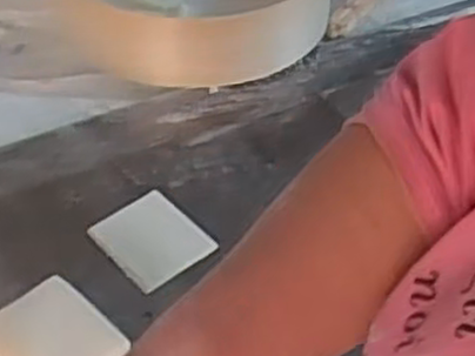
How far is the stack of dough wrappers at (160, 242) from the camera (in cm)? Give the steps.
Opposite edges: (88, 230), (217, 249)
True size ~ 10.5 cm
Size in the image = sqrt((217 - 88)**2 + (249 - 230)**2) = 130 px
Focal length ~ 890 px
Distance from the camera = focal length * true size / size in the image = 890 * 10.5 / 130 = 71.9 cm
